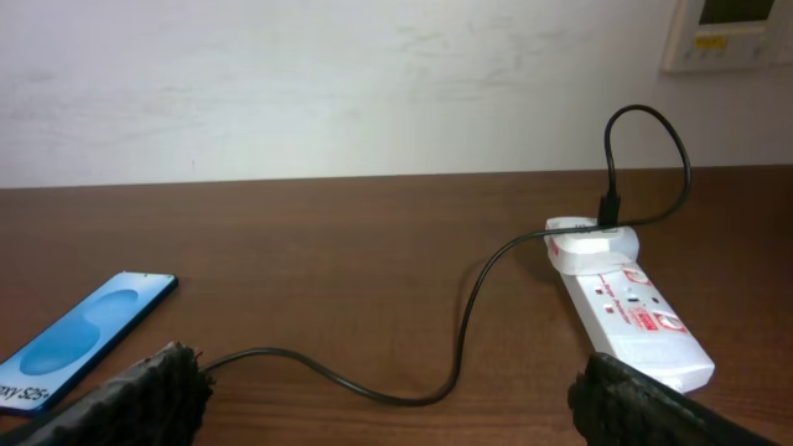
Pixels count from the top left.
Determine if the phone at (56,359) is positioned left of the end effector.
yes
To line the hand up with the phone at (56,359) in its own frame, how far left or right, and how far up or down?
0.27 metres left and 0.16 metres down
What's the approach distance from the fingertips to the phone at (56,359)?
0.17 metres
